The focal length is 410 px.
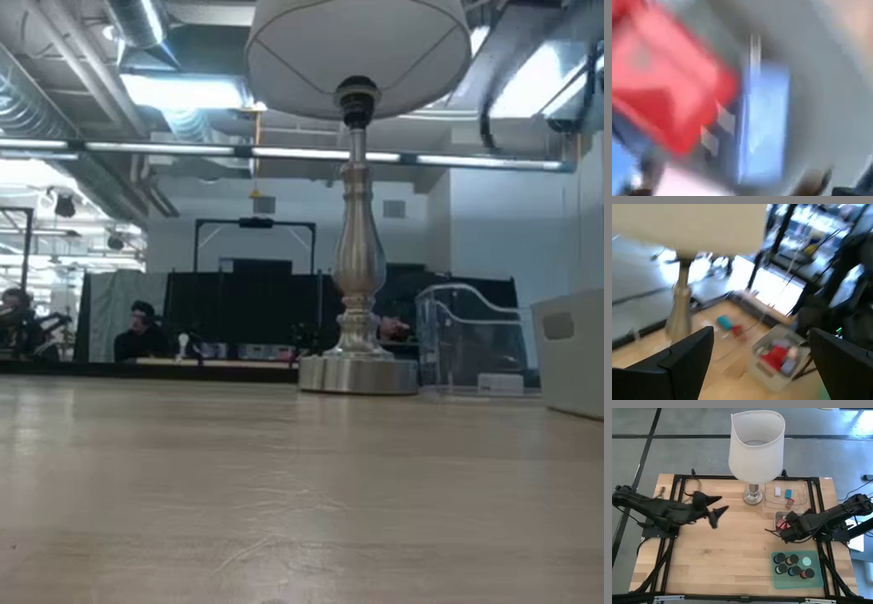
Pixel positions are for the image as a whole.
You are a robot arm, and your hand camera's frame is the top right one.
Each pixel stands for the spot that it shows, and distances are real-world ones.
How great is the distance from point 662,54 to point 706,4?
0.066 metres

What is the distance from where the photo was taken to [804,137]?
0.218m

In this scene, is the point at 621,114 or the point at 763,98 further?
the point at 763,98

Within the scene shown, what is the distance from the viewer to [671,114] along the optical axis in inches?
6.69

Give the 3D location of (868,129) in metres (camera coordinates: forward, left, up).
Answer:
(0.195, -0.059, -0.015)

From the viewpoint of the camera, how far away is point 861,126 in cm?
19.9

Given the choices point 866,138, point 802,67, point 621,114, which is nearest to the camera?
point 621,114

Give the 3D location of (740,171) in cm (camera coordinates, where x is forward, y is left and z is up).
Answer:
(19.8, 0.1, -3.6)

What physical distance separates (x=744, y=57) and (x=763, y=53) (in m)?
0.013

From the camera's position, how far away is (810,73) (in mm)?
214

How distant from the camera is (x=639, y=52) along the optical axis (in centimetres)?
16.1

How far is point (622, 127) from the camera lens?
17.6 cm

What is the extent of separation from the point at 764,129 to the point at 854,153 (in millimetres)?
43

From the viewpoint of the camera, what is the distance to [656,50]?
164 mm

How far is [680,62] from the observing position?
16.9 centimetres

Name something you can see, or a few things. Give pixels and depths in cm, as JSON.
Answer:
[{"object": "grey tray", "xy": [837, 77], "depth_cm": 20.8}]

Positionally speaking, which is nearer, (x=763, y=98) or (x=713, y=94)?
(x=713, y=94)

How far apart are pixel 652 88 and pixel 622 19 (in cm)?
2.9
